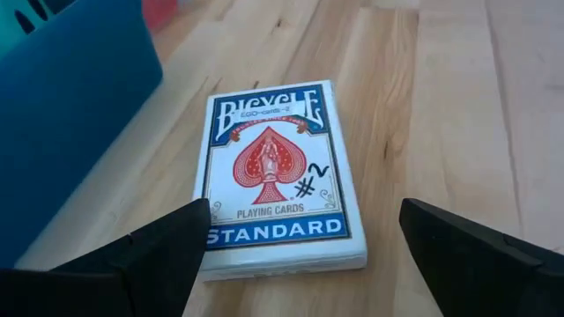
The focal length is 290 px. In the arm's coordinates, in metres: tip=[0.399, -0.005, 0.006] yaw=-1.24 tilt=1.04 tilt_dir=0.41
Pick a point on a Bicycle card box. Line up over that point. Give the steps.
Bicycle card box: at (275, 176)
Going straight down, the gripper lands at: (310, 210)
Error right in the picture ≈ -0.013 m
Error up in the picture ≈ 0.014 m
Picture right, in the arm's axes = (cos(yaw), sin(yaw)) = (cos(-1.24), sin(-1.24)) = (0.325, -0.946)
Picture up, in the arm's axes = (-sin(yaw), cos(yaw)) = (0.946, 0.325)
Move = error right * picture right + error up * picture up = -0.013 * (0.325, -0.946) + 0.014 * (0.946, 0.325) = (0.009, 0.017) m
Goal = tip + move = (0.399, -0.005) + (0.009, 0.017) = (0.408, 0.012) m
Distance to move = sqrt(0.009^2 + 0.017^2) = 0.019 m
Lined up before the move (within 0.02 m)? 0.019 < 0.02, so yes
